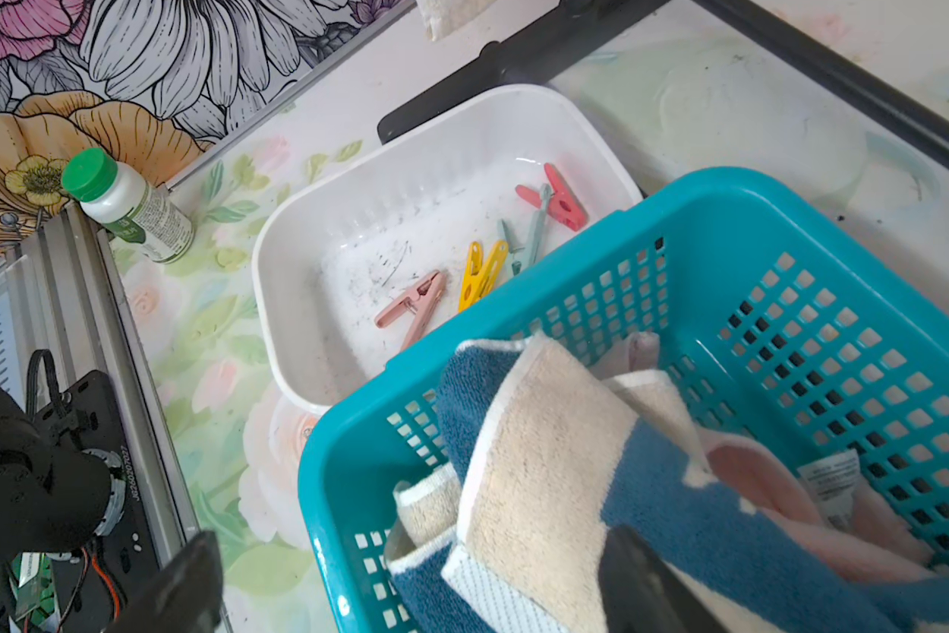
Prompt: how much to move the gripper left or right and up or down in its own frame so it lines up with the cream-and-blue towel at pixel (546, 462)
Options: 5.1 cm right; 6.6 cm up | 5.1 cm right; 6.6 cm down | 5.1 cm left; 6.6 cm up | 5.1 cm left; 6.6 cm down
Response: 5.1 cm right; 6.6 cm down

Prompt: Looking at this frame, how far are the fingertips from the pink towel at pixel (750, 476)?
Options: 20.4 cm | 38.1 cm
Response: 20.4 cm

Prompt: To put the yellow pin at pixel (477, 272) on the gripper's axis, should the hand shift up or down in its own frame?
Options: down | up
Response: down

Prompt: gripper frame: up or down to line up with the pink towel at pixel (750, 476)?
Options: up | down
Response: down

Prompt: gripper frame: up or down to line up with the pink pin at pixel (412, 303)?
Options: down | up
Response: down

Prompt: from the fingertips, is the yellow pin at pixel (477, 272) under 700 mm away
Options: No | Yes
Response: Yes

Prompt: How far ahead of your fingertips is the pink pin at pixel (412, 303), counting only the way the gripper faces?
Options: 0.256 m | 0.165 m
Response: 0.256 m

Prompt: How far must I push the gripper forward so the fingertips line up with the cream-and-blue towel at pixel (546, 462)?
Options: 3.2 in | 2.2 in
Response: 3.2 in

